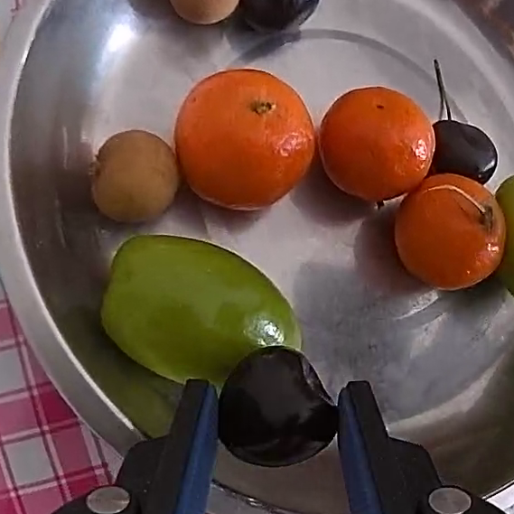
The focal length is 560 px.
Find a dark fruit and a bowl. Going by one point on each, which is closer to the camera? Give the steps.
Dark fruit: at (278, 414), depth ≈ 12.0 cm
Bowl: at (474, 378), depth ≈ 18.7 cm
Comparison: 12.0 < 18.7
Answer: dark fruit
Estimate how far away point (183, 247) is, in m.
0.137
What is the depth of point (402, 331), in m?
0.182
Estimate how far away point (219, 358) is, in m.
0.133
